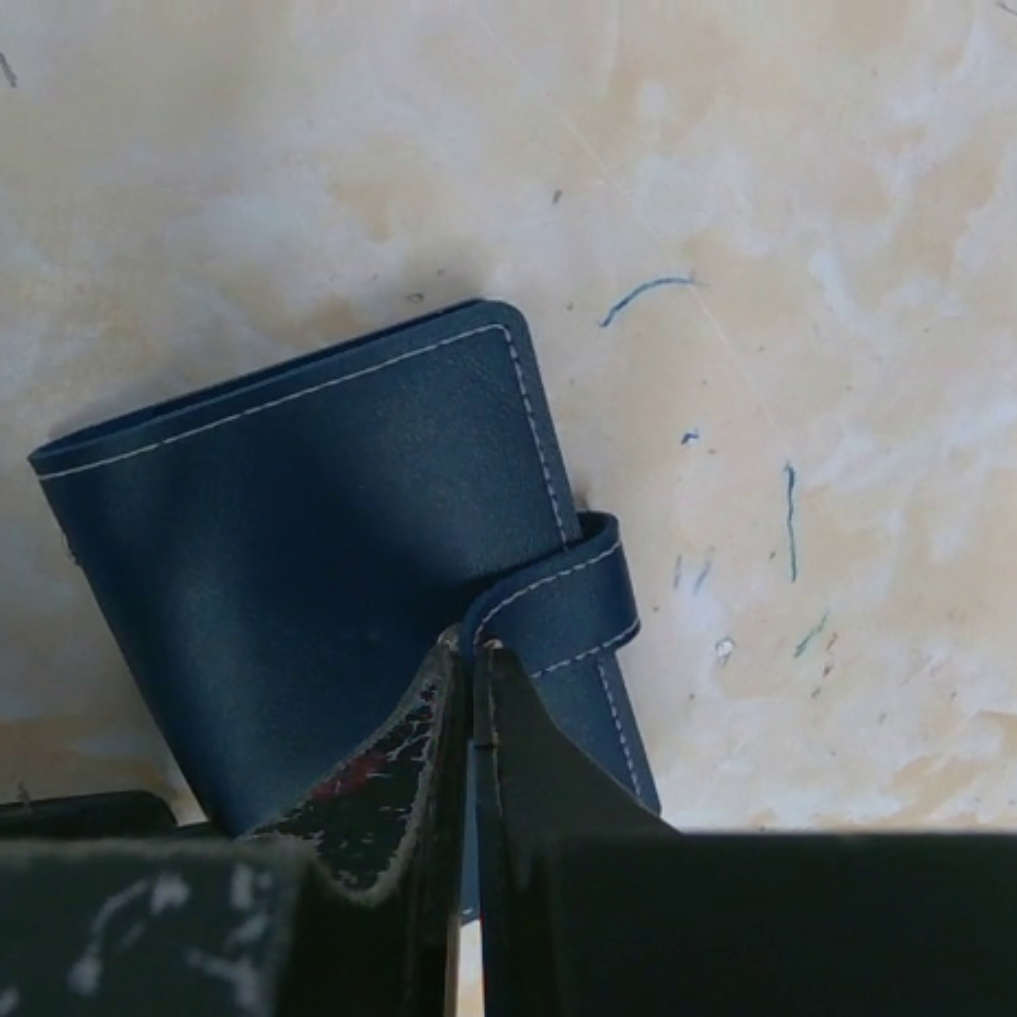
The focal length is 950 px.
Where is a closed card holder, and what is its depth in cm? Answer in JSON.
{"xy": [318, 549], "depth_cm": 15.5}
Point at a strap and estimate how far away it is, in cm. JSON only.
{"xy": [570, 597], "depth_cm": 16.3}
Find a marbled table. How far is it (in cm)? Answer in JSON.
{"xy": [998, 329], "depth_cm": 18.7}
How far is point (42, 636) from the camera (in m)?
0.155
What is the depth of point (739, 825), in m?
0.206
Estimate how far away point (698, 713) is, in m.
0.194
